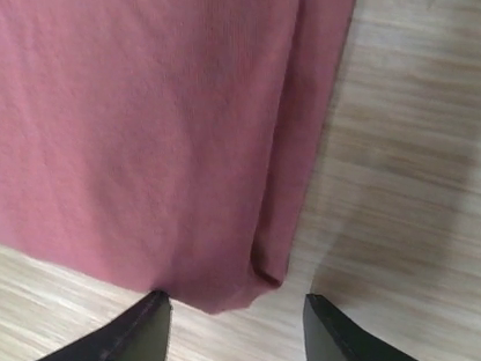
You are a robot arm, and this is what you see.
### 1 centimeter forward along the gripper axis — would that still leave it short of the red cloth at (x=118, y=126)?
Yes.

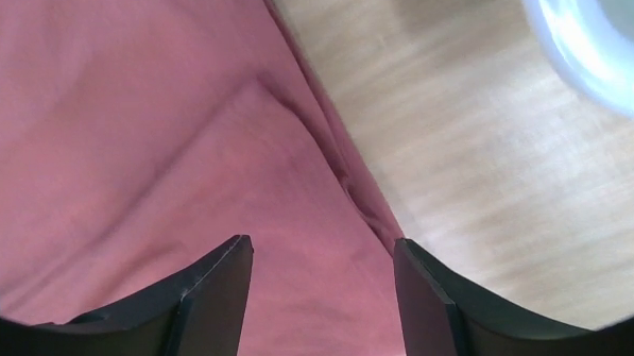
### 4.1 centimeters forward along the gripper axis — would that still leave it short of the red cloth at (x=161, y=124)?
Yes.

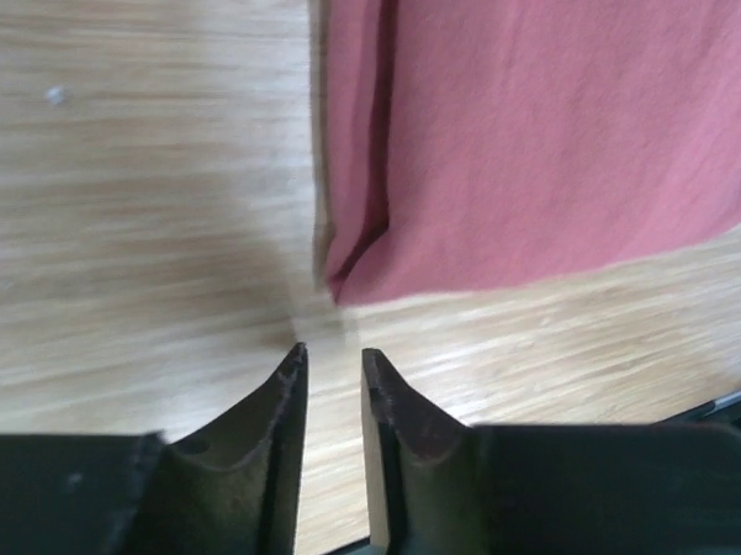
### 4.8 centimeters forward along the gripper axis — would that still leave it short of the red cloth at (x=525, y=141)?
No.

